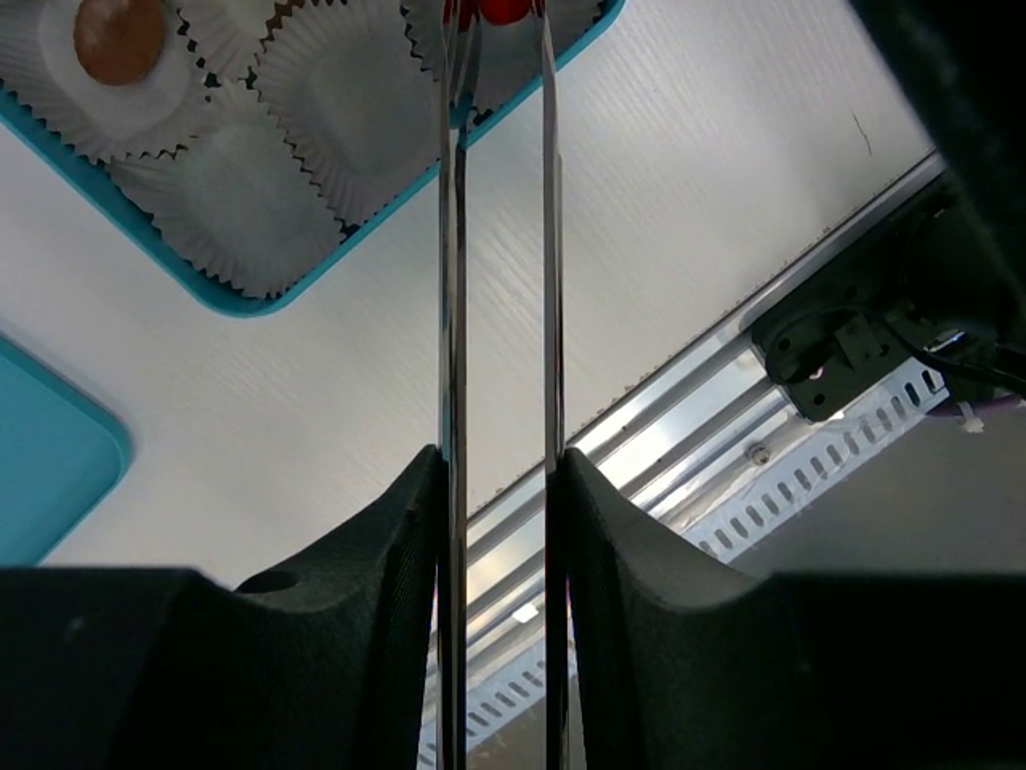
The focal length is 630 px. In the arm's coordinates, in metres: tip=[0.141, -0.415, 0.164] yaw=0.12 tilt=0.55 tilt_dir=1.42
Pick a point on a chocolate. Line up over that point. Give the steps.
Chocolate: at (119, 32)
Going straight down, the gripper lands at: (449, 316)
Gap right in the picture ≈ -0.111 m
Gap up in the picture ≈ 0.109 m
Picture right, in the arm's axes = (cos(yaw), sin(yaw)) = (cos(0.12), sin(0.12)) = (0.993, 0.120)
Picture up, in the arm's axes = (-sin(yaw), cos(yaw)) = (-0.120, 0.993)
Move = gap right × picture right + gap up × picture up = -0.111 × (0.993, 0.120) + 0.109 × (-0.120, 0.993) = (-0.123, 0.095) m
New position = tip + move = (0.141, -0.415) + (-0.123, 0.095) = (0.018, -0.320) m
Distance to move = √((-0.123)² + 0.095²) = 0.155 m
Lined up before moving (within 0.02 m)? 0.155 ≥ 0.02, so no
